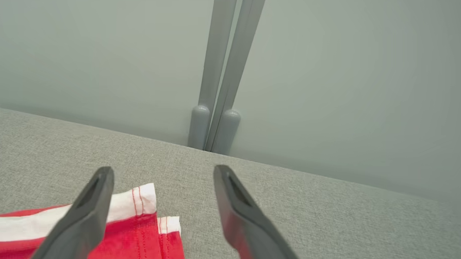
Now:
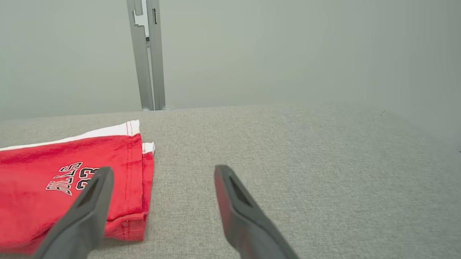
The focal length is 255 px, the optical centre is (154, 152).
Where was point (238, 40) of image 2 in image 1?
[377, 47]
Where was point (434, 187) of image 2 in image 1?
out of view
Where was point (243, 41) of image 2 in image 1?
[383, 50]
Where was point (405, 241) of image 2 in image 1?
out of view
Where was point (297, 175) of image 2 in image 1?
out of view
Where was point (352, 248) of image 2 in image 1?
out of view
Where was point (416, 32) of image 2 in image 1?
out of view
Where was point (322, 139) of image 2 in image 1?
out of view
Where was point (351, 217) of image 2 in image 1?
out of view
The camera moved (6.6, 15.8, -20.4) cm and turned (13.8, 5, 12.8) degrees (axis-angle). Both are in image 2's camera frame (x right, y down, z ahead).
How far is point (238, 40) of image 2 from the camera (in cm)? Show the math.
Same point in image 1: (377, 47)
Lens distortion: too large to triangulate
Estimated depth ~ 66.8 cm
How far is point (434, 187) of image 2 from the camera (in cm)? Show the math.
Same point in image 1: out of view, so can't triangulate
Estimated depth ~ 25.7 cm
